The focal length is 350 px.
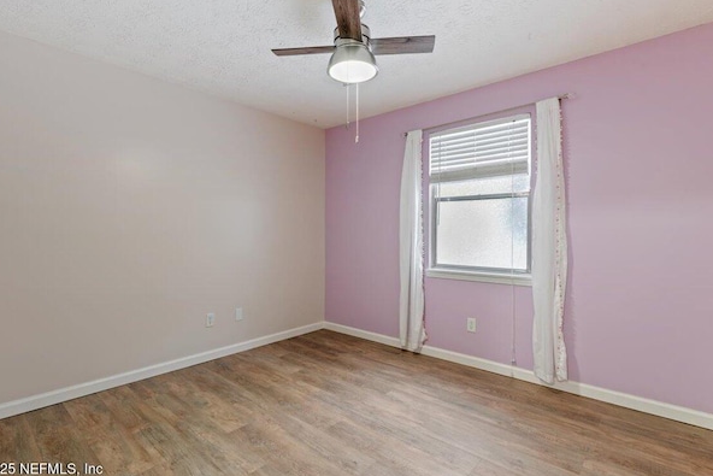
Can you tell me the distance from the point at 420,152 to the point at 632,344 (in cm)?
240

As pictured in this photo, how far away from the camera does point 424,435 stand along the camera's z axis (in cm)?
221

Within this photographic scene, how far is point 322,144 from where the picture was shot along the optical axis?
4641mm

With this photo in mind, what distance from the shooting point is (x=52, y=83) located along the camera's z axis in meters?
2.56

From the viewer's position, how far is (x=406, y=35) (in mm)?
2423

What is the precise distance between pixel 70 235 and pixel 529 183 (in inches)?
147

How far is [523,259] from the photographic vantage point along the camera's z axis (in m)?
3.11

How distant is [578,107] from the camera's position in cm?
274

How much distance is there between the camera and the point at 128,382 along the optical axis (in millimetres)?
2932

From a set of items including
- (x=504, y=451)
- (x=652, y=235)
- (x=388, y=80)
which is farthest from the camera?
(x=388, y=80)

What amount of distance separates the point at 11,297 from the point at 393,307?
127 inches

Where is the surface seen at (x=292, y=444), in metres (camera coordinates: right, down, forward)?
(-0.39, 1.25, 2.12)

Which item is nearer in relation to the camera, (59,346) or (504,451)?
(504,451)

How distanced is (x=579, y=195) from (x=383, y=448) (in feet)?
7.73

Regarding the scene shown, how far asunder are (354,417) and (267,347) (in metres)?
1.74

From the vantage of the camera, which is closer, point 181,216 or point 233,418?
point 233,418

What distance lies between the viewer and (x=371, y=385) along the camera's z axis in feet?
9.66

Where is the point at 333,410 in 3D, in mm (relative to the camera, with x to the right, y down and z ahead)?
(-170, 1243, 2523)

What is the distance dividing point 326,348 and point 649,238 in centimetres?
303

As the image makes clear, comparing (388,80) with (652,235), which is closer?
(652,235)

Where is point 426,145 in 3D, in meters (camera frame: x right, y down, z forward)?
(0.74, -0.98, 3.65)

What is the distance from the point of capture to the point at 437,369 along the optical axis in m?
3.28

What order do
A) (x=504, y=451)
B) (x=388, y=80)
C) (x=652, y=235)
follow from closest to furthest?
(x=504, y=451) → (x=652, y=235) → (x=388, y=80)
